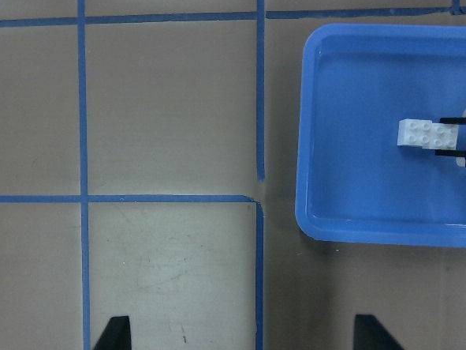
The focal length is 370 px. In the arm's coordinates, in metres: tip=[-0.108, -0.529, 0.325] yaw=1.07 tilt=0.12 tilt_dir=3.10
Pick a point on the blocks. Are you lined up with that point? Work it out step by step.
Blocks: pixel (427, 134)
Spot straight below the gripper: (240, 228)
Error right in the picture ≈ 0.232 m
Error up in the picture ≈ 0.117 m
Picture right, in the arm's axes = (cos(yaw), sin(yaw)) = (cos(1.07), sin(1.07)) = (0.480, 0.877)
Picture up, in the arm's axes = (-sin(yaw), cos(yaw)) = (-0.877, 0.480)
Move = error right × picture right + error up × picture up = 0.232 × (0.480, 0.877) + 0.117 × (-0.877, 0.480) = (0.009, 0.260) m
New position = tip + move = (-0.108, -0.529) + (0.009, 0.260) = (-0.099, -0.269) m
Distance to move = √(0.009² + 0.260²) = 0.260 m
Lined up (within 0.02 m)? 0.260 ≥ 0.02, so no
